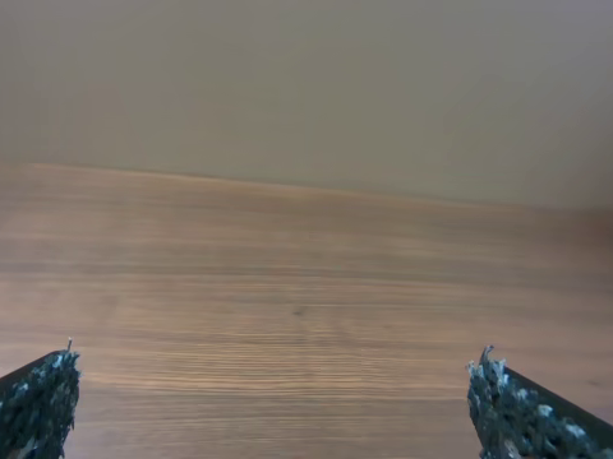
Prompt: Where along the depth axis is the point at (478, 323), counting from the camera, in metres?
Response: 0.418

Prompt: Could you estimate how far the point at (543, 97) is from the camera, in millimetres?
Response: 624

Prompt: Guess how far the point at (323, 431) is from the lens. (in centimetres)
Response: 28.2

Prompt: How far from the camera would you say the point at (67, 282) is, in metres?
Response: 0.363

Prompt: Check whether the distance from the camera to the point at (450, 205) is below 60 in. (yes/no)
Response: Yes

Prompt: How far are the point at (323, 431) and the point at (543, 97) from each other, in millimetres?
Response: 582

